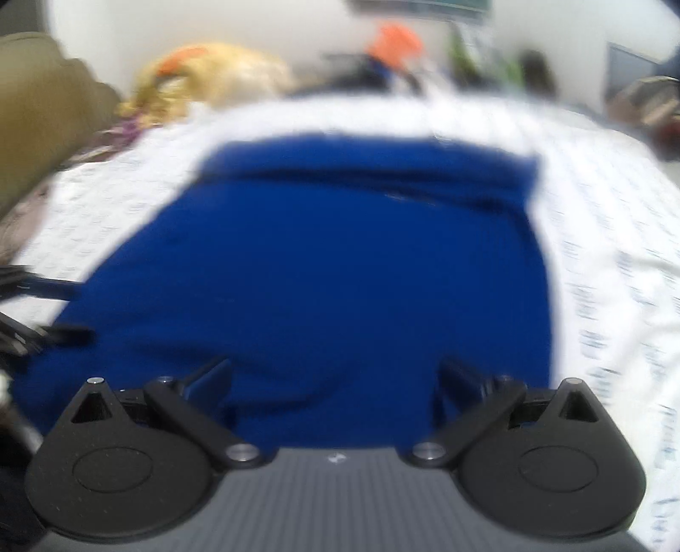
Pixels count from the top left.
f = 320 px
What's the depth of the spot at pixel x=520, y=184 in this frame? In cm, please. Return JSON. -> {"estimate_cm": 31.8}
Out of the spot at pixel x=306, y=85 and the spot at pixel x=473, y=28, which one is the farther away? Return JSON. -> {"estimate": "spot at pixel x=473, y=28"}
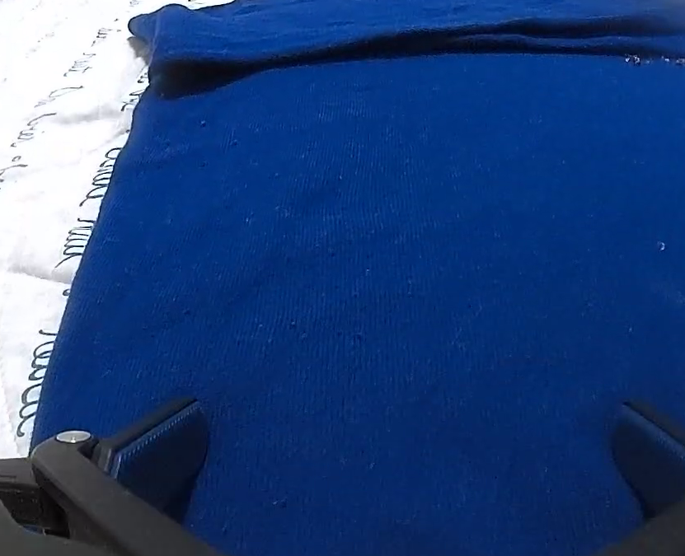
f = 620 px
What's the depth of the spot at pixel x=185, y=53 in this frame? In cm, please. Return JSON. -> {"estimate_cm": 31.4}
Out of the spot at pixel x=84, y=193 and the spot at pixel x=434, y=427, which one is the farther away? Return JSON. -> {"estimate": "spot at pixel x=84, y=193"}
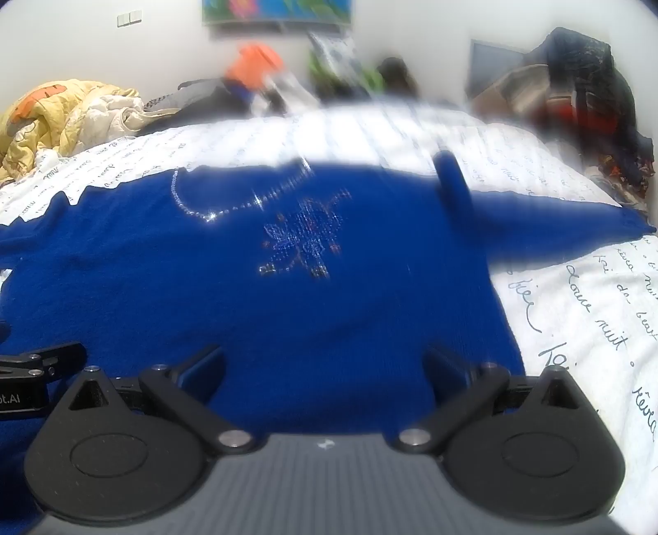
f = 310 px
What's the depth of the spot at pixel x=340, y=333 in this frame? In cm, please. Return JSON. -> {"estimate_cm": 16.6}
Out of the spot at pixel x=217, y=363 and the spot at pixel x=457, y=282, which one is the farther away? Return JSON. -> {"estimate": "spot at pixel x=457, y=282"}
